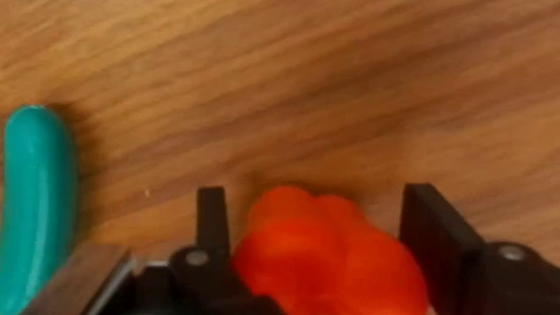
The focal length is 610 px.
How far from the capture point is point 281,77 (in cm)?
18.4

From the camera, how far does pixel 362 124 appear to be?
18.7cm

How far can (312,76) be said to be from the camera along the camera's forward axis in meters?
0.183

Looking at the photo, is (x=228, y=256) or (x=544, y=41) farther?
(x=544, y=41)

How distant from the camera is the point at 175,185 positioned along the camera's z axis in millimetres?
198

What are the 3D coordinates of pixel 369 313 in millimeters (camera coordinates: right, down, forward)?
(20, 35, 142)

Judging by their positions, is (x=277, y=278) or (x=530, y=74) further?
(x=530, y=74)

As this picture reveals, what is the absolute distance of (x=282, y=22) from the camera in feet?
0.587

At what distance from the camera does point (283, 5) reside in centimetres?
17.7

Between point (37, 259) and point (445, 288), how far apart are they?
0.118 m

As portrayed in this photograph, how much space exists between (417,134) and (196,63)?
0.227 ft

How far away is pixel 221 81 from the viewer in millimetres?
186

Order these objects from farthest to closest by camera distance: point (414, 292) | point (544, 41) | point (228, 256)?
point (544, 41) → point (414, 292) → point (228, 256)

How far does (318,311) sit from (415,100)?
0.074 metres

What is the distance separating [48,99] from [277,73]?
0.243 ft

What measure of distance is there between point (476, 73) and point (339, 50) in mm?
38

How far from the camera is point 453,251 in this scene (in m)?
0.141

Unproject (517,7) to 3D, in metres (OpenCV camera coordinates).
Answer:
(0.063, -0.040, 0.173)

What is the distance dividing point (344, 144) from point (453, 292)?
61mm

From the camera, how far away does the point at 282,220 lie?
0.513ft

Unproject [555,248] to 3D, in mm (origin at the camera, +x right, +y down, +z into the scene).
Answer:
(82, 27, 194)

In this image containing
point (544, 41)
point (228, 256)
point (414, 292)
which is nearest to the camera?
point (228, 256)

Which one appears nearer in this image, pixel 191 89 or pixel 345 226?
pixel 345 226
